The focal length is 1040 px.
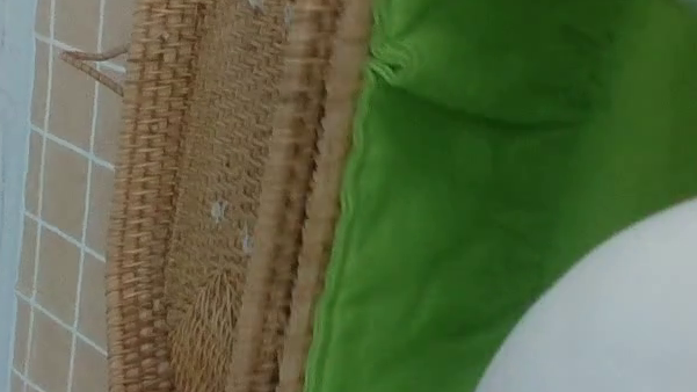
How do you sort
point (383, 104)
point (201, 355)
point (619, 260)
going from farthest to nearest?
point (201, 355), point (383, 104), point (619, 260)

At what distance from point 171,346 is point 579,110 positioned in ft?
0.82

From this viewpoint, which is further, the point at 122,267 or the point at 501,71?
the point at 122,267

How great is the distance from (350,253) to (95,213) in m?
0.33

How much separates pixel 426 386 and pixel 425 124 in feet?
0.24

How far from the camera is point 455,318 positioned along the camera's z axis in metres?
0.28

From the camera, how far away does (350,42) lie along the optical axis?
0.23m

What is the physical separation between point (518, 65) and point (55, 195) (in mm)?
375

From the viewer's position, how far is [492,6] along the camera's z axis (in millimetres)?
252

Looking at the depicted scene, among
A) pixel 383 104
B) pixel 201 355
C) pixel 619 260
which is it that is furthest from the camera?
pixel 201 355

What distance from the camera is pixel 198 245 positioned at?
44.5 cm

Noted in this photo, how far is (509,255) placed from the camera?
274 millimetres

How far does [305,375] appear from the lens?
0.853 ft

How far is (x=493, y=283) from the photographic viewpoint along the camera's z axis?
0.28 metres

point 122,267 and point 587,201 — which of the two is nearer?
point 587,201

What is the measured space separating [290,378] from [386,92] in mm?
76

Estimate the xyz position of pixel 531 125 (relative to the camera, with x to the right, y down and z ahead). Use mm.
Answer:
(45, -17, 268)

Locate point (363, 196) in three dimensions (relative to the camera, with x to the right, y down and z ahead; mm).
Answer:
(3, 0, 247)

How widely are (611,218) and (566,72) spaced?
0.04 metres

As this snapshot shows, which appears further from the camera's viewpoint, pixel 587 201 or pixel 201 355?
pixel 201 355

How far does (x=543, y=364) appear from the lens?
0.348ft

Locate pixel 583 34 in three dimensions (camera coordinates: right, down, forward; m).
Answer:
(0.057, -0.039, 0.266)

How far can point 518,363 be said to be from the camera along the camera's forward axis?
0.11 metres
